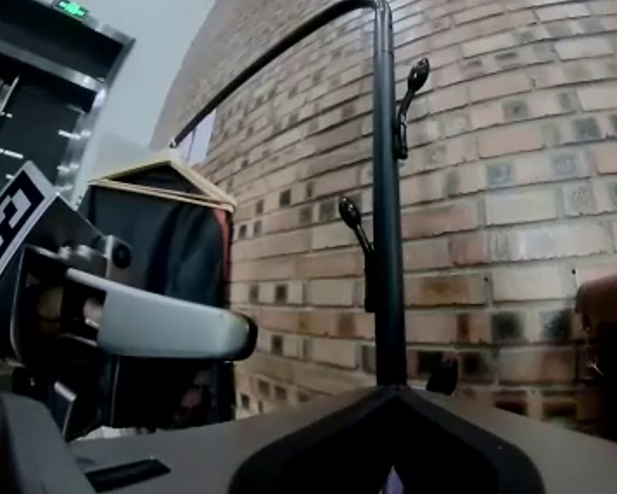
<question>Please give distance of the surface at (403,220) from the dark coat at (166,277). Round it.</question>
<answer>0.66 m</answer>
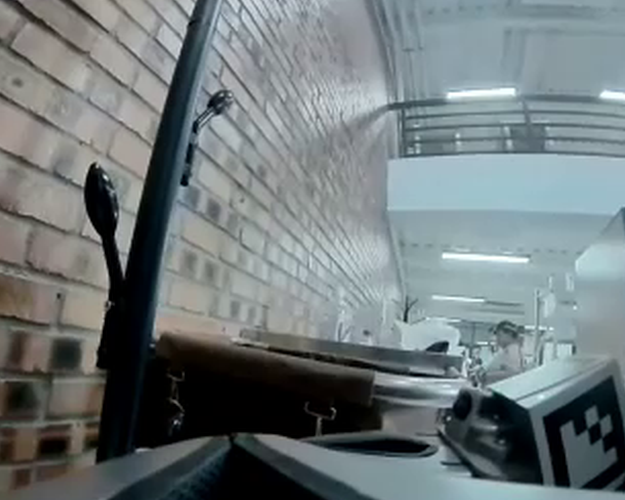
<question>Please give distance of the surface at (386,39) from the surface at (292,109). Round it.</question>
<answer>4.36 m</answer>
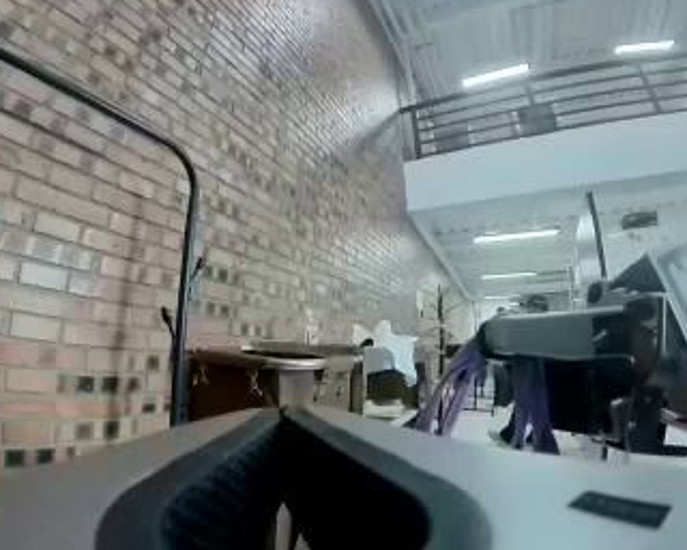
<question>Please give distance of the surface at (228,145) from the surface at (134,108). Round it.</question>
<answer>0.42 m</answer>
